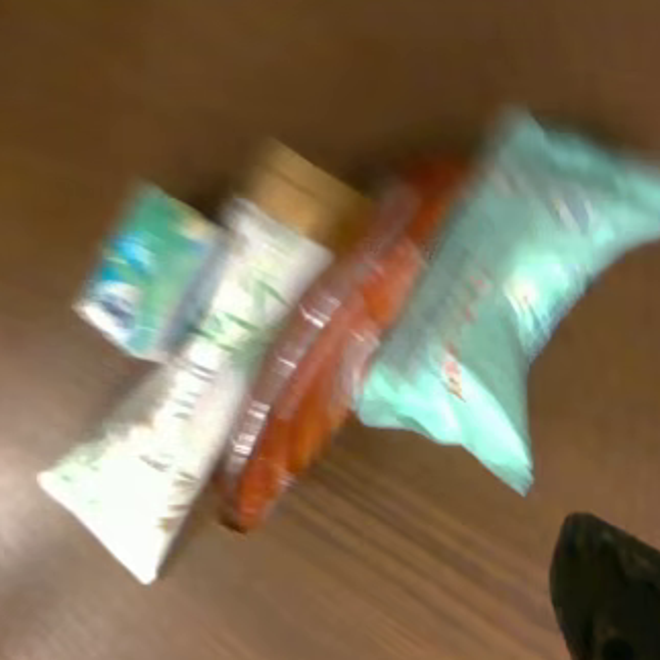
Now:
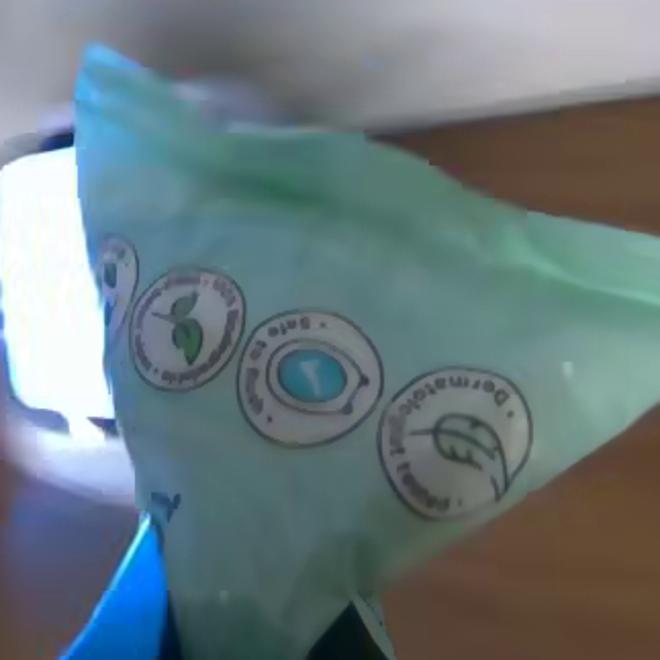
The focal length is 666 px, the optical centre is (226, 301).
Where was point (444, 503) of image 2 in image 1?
moved
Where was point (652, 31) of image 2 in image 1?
out of view
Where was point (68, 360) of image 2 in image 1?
out of view
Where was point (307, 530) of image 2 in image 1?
moved
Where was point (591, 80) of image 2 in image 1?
out of view
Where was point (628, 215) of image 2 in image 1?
out of view
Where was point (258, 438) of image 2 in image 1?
moved
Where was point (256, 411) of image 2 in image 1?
moved
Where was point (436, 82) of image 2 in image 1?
out of view
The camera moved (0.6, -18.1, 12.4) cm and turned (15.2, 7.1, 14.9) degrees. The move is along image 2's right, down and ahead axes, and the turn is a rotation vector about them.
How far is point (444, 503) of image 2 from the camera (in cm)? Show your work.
Match in image 1: it moved, so can't triangulate
Depth by eye: about 7.4 cm
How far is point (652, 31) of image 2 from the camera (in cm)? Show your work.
Match in image 1: out of view, so can't triangulate
Depth by eye: about 19.5 cm
